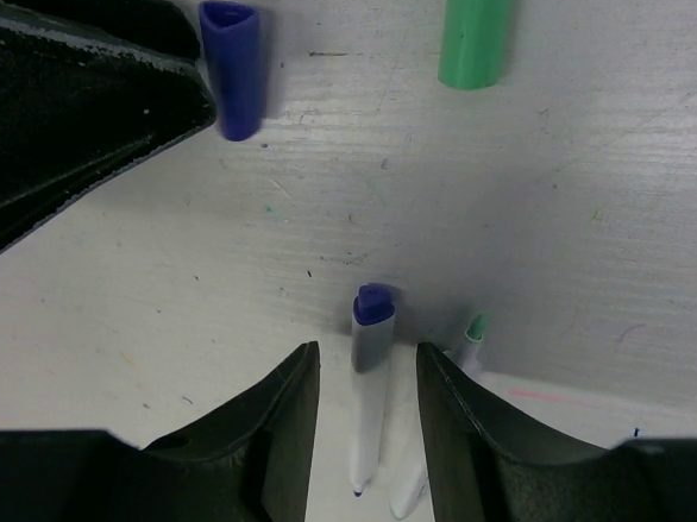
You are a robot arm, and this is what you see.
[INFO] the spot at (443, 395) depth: 10 cm
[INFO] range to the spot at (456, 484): 8 cm
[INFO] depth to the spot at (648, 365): 13 cm
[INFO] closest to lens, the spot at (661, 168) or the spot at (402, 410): the spot at (661, 168)
